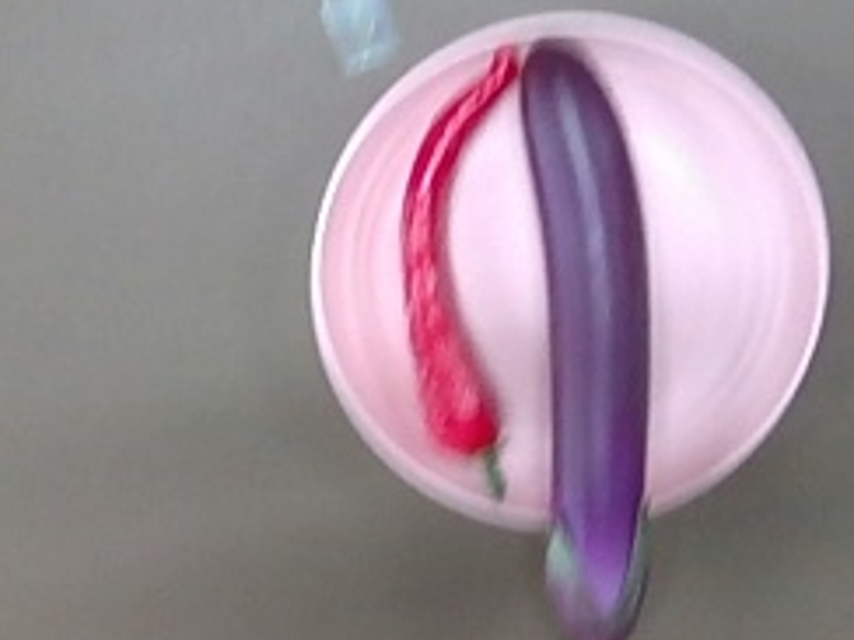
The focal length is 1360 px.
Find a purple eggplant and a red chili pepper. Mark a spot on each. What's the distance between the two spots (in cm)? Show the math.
Purple eggplant: pixel (575, 138), depth ~ 49.8 cm
Red chili pepper: pixel (456, 400), depth ~ 53.6 cm
Gap in the image plane ~ 10.5 cm
Depth gap = 53.6 - 49.8 = 3.8 cm
Distance = sqrt(gap in the image plane**2 + depth gap**2) = sqrt(10.5**2 + 3.8**2) = 11.2 cm
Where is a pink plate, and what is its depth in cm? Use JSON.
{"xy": [729, 190], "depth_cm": 52.6}
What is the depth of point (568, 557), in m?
0.52
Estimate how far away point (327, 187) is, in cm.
55.4
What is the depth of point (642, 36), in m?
0.50
